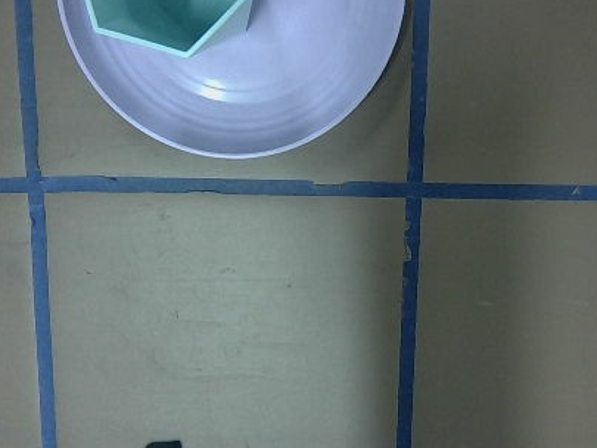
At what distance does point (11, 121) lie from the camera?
0.44 m

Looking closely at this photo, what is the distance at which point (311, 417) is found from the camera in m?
0.47

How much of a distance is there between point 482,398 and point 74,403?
0.911ft

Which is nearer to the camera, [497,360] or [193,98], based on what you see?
[193,98]

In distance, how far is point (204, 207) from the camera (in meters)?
0.45

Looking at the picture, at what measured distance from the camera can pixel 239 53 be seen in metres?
0.42

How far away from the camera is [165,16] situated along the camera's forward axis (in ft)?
1.35

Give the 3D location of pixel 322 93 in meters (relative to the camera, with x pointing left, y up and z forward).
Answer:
(-0.014, 0.080, 0.415)

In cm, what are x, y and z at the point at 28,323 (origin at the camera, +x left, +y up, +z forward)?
(18.0, -6.6, 46.9)

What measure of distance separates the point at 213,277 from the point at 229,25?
0.563 ft

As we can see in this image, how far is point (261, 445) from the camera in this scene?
0.48 metres

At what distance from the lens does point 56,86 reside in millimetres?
436

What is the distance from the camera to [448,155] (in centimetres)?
42.8

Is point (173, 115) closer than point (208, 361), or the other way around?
point (173, 115)

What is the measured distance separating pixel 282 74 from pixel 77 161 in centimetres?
14.3

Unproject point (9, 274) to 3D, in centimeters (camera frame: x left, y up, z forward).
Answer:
(19.0, -3.3, 46.3)

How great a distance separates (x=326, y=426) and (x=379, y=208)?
156 mm

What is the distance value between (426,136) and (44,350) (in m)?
0.29

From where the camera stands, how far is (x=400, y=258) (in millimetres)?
444

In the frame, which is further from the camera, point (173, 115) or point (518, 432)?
point (518, 432)

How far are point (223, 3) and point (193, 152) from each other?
0.09 metres
